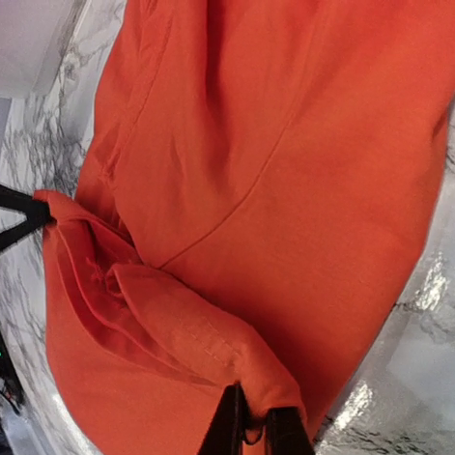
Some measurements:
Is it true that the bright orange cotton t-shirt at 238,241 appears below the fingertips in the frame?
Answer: No.
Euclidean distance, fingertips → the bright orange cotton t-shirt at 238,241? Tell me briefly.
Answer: The bright orange cotton t-shirt at 238,241 lies roughly 0.061 meters from the fingertips.
